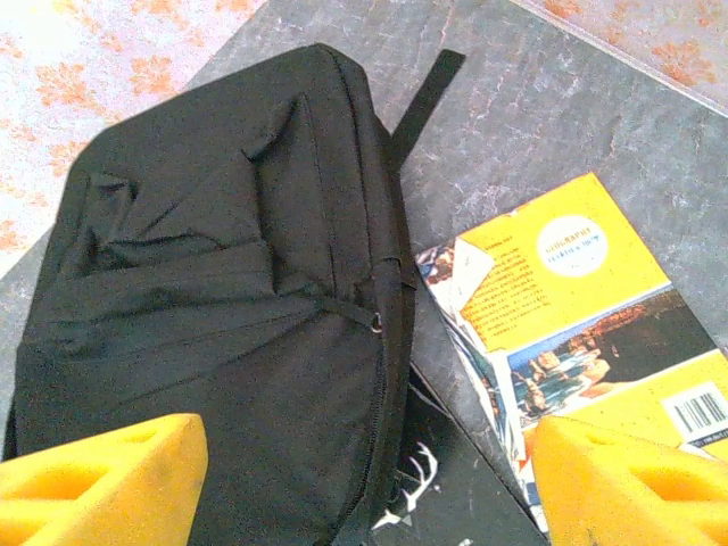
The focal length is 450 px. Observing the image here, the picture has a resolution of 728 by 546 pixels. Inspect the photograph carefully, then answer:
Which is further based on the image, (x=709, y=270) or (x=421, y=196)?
(x=421, y=196)

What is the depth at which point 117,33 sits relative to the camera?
0.487 meters

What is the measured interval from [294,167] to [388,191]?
90 mm

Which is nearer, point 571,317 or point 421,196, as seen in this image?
point 571,317

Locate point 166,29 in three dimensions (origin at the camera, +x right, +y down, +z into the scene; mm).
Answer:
(-236, -280, 513)

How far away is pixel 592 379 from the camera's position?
0.315 metres

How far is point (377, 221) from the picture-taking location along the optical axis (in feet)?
1.075

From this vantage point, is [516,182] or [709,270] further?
[516,182]

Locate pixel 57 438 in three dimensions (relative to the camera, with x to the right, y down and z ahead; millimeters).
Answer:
(-251, 137, 355)

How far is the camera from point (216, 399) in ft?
1.095

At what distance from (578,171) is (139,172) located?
0.391m

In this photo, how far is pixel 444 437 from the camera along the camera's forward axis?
0.333 m

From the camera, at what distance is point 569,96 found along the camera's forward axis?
391 mm

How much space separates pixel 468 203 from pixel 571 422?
1.072ft

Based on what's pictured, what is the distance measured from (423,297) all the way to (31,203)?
0.513m

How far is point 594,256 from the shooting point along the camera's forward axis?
13.35 inches

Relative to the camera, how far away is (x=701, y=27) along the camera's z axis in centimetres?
35.4

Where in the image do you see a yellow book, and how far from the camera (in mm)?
[569,296], 336 mm
